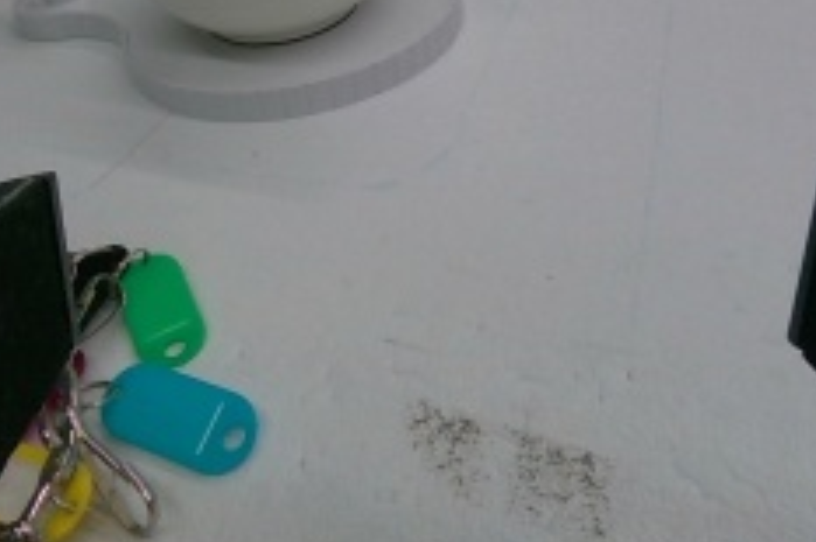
> To slide the green tag at <162, 312> toward the centre of the photo, which side of it should you push on, left or right? Return JSON.
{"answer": "left"}
> After exchanging the two side halves of this picture, would the right half contain the green tag at <162, 312>? Return JSON.
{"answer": "yes"}
> If the blue tag at <173, 414> must leave the photo by the nearest side, which way does it travel, right or left? Return JSON.
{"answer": "left"}
